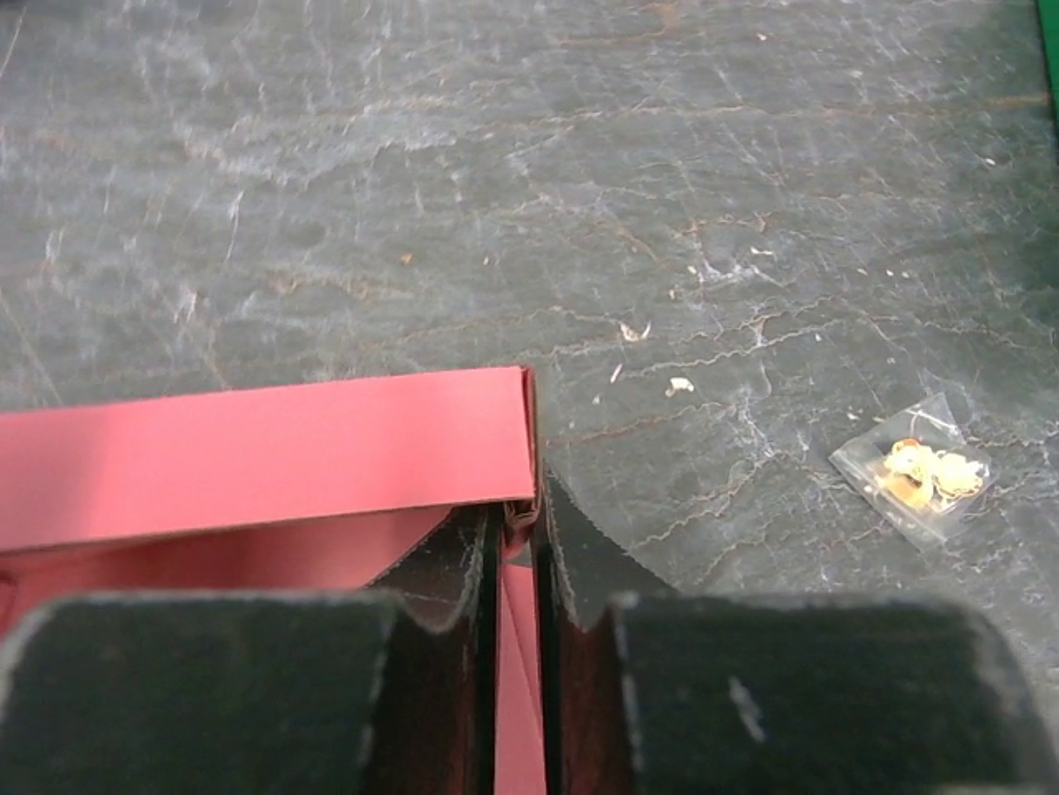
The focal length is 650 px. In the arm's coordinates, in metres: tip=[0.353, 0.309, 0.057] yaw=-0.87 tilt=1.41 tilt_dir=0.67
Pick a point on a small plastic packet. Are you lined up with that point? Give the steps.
Small plastic packet: pixel (914, 467)
Going straight down, the gripper lands at: (492, 535)
Error right in the image ≈ 0.138 m
Error up in the image ≈ 0.026 m
Image right, in the arm's axes = (cos(yaw), sin(yaw)) = (cos(-0.87), sin(-0.87)) = (0.645, -0.764)
Image up, in the arm's axes = (-sin(yaw), cos(yaw)) = (0.764, 0.645)
Move = error right × image right + error up × image up = 0.138 × (0.645, -0.764) + 0.026 × (0.764, 0.645) = (0.109, -0.089) m
New position = tip + move = (0.353, 0.309) + (0.109, -0.089) = (0.462, 0.220) m
Length of the move = √(0.109² + (-0.089)²) = 0.141 m
Lined up (within 0.02 m)? 0.141 ≥ 0.02, so no
